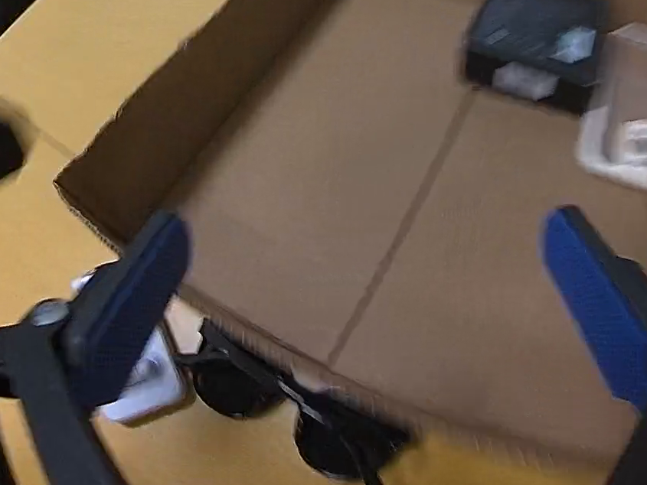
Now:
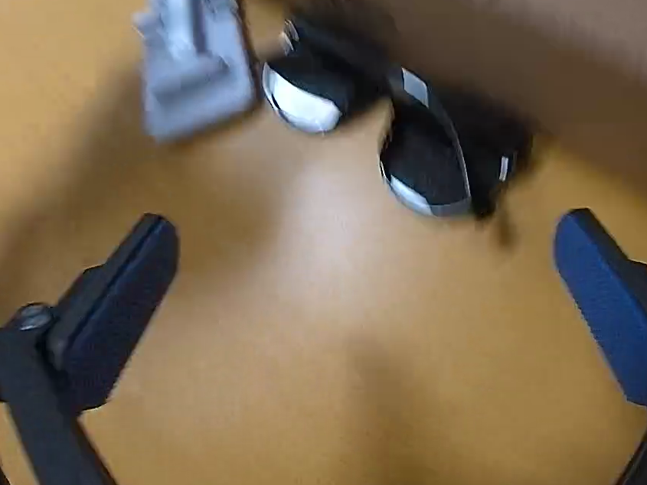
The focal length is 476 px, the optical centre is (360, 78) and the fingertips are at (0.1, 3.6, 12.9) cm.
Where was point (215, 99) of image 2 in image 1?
[148, 391]
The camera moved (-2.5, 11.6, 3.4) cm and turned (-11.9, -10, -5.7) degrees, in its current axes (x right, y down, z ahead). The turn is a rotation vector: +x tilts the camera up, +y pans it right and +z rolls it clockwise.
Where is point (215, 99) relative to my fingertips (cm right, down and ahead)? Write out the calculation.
Match in image 1: (148, 391)
Lens distortion: too large to triangulate
Estimated depth ≈ 24.6 cm
Right of the camera ≈ -7.7 cm
Down from the camera ≈ 1.1 cm
Offset = (right, down, depth) - fingertips = (-7.7, 1.1, 24.6) - (0.1, 3.6, 12.9) = (-7.8, -2.5, 11.7) cm
Between the fingers? no
